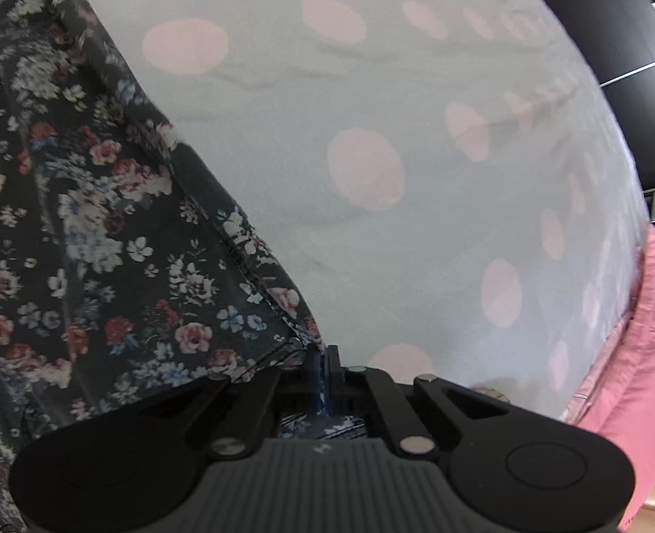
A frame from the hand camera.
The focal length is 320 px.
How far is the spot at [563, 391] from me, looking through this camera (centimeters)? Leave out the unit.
33.6
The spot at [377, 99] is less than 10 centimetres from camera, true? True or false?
False
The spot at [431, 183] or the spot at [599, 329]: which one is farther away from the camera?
spot at [599, 329]
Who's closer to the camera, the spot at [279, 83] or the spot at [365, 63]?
spot at [279, 83]
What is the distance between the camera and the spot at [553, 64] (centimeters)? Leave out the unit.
46.0
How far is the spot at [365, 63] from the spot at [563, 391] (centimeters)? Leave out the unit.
47.3
